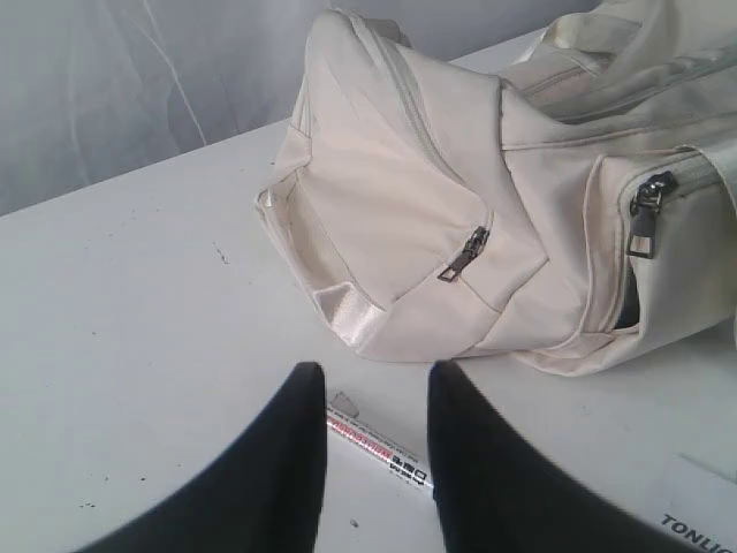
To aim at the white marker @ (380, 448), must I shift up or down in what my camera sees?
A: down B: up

A

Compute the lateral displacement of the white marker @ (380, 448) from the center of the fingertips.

right 0.2 in

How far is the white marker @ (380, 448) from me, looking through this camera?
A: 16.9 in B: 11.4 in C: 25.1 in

B

